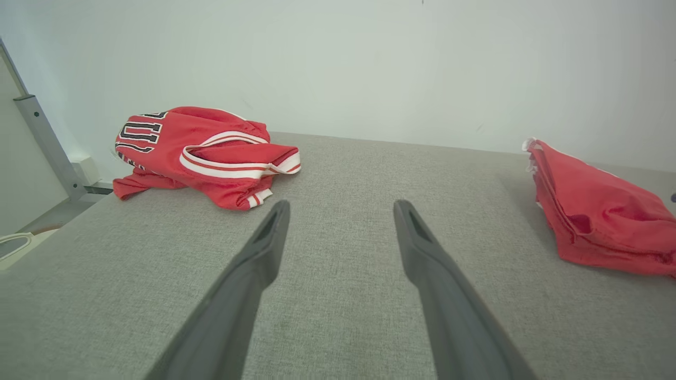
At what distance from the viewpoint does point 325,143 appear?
456mm

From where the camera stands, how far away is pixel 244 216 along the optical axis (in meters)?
0.275

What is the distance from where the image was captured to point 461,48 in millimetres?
545

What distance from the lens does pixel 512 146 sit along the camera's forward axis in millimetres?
638

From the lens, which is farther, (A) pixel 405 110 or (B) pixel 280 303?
(A) pixel 405 110

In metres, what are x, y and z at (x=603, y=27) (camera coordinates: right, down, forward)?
(0.545, -0.361, 0.489)

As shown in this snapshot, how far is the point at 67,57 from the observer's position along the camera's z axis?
2.038ft

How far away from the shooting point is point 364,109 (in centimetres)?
63.0

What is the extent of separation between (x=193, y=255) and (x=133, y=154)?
172 millimetres

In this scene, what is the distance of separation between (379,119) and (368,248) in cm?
47.1

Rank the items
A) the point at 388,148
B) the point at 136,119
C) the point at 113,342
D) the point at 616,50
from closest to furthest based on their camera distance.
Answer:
1. the point at 113,342
2. the point at 136,119
3. the point at 388,148
4. the point at 616,50

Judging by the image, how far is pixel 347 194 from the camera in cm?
31.1

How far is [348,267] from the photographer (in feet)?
0.747

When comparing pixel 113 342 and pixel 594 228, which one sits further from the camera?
pixel 594 228

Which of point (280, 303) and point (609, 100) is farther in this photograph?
point (609, 100)

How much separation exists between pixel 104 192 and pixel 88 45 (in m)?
0.437

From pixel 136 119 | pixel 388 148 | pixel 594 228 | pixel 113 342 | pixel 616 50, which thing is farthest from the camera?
pixel 616 50

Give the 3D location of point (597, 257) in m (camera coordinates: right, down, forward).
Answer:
(0.237, 0.053, 0.224)

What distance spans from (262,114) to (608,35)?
79.0cm

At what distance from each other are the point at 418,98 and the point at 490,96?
16.5 centimetres

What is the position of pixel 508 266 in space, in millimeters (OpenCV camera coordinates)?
(157, 61, 234)

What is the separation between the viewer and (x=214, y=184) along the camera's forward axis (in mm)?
286

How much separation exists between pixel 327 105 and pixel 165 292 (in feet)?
1.778
